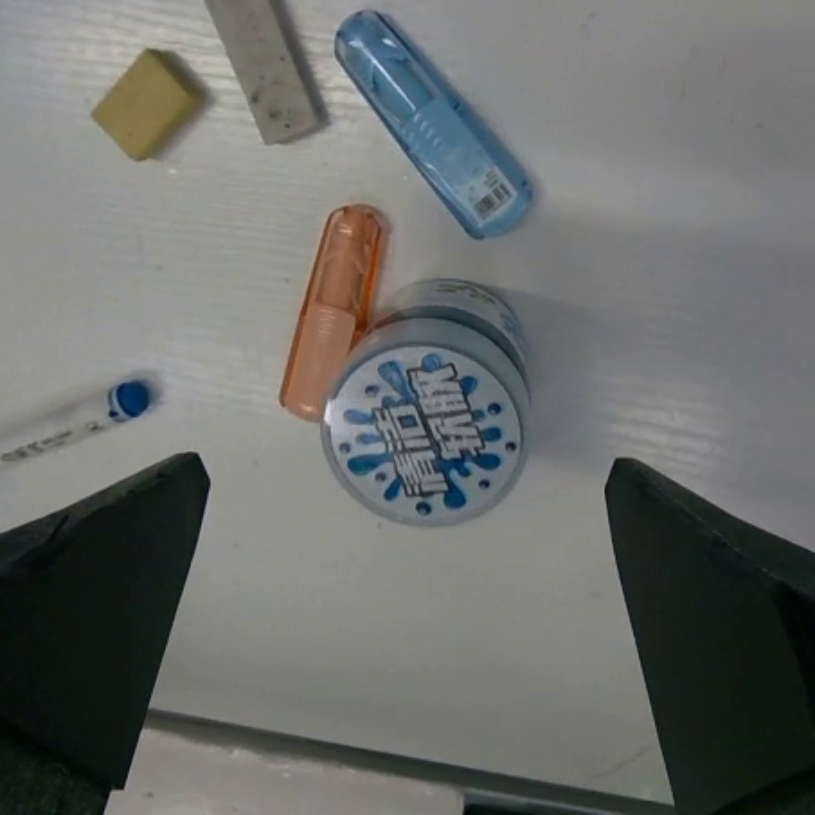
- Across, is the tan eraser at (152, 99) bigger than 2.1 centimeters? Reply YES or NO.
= YES.
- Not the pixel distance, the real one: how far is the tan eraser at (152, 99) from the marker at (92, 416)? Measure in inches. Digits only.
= 5.1
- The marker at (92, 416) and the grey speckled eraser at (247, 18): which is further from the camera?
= marker
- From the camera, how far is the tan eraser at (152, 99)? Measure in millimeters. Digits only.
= 243
